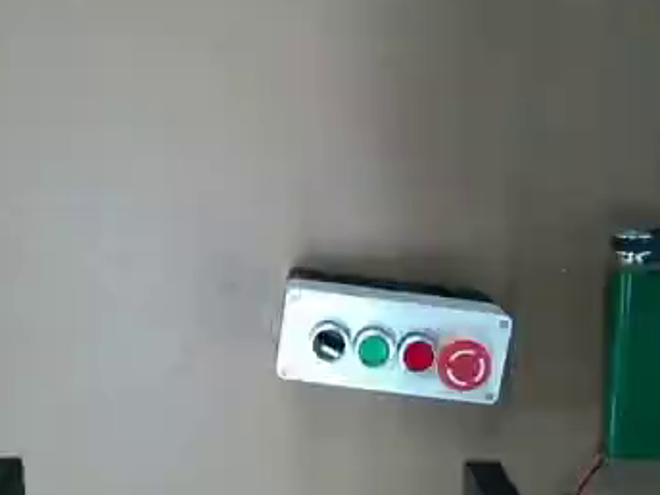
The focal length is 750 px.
To be level with the green button seen at (x=373, y=346), the gripper must still advance 38.7 cm.
Ignoring sideways offset, the red mushroom stop button seen at (x=463, y=359) is ahead of the fingertips along the approach axis by 37.9 cm.
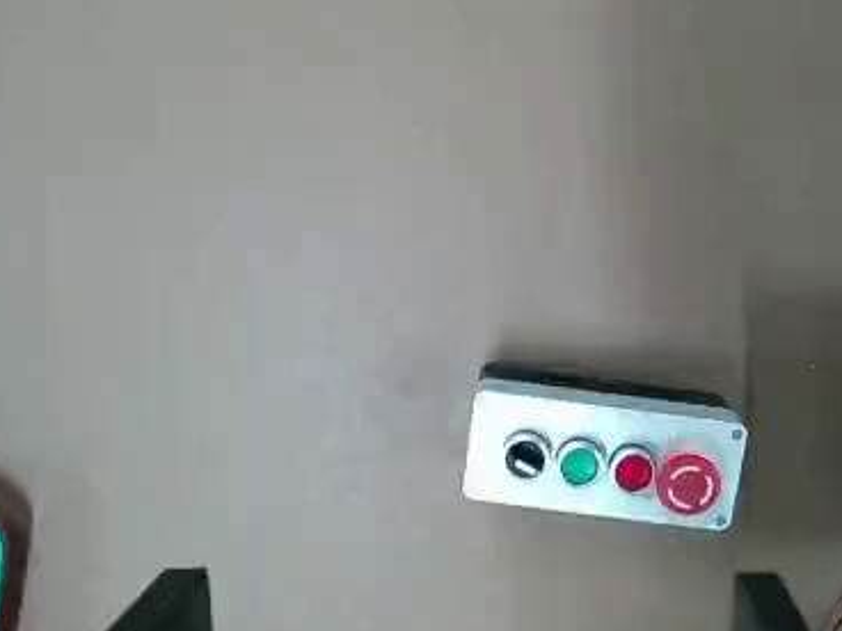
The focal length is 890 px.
To be level with the green button seen at (x=580, y=462), the gripper must still advance 37.7 cm.
Ignoring sideways offset, the red mushroom stop button seen at (x=687, y=485) is ahead of the fingertips along the approach axis by 36.8 cm.
